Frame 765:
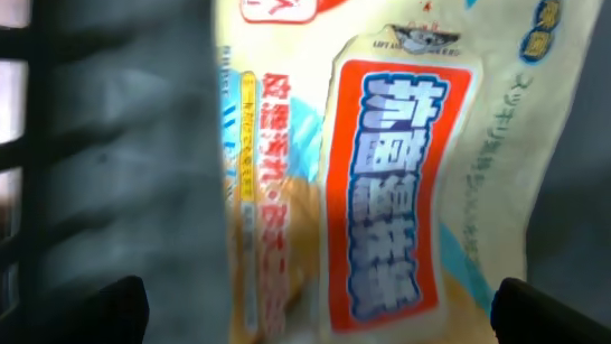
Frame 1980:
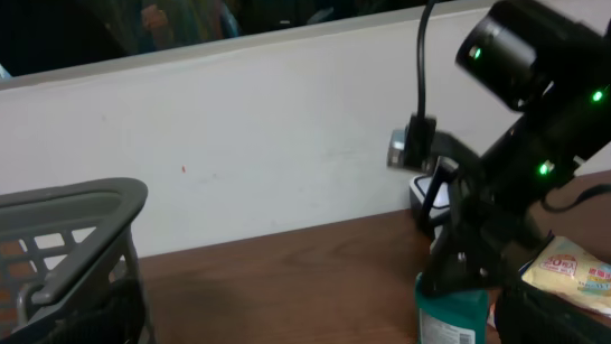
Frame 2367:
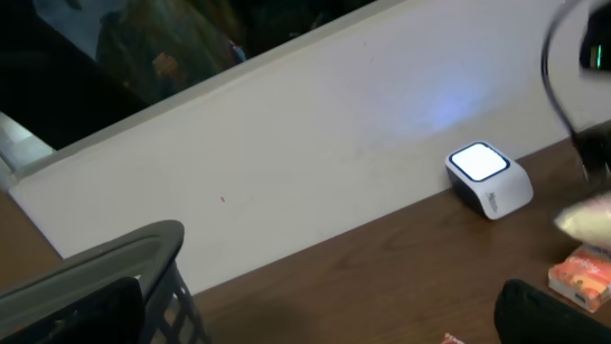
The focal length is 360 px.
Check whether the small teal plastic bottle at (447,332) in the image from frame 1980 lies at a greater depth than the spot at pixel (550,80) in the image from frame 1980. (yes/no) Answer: Yes.
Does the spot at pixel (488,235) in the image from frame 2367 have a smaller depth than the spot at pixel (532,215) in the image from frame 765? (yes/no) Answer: No.
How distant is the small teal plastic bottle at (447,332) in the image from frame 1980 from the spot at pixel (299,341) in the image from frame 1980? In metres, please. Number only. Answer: 0.208
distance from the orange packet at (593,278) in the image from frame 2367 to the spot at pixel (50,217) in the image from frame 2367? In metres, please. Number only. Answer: 0.850
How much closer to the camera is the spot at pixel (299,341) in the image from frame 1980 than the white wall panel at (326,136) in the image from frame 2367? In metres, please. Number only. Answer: 0.182
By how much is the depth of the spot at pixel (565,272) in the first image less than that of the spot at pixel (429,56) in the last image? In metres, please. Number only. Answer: 0.466
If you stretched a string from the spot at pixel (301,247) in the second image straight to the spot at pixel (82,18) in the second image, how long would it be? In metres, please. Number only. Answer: 0.561
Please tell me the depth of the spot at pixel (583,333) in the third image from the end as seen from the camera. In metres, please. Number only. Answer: 0.062
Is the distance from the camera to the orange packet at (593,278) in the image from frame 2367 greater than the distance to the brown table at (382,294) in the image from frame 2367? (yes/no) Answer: No.
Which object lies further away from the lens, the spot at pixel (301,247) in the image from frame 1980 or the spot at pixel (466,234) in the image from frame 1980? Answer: spot at pixel (301,247) in the image from frame 1980
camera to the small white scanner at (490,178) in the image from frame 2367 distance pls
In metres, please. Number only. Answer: 0.555
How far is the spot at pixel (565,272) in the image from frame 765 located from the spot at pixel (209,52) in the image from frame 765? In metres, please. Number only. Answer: 0.165
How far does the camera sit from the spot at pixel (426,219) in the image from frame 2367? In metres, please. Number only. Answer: 0.647
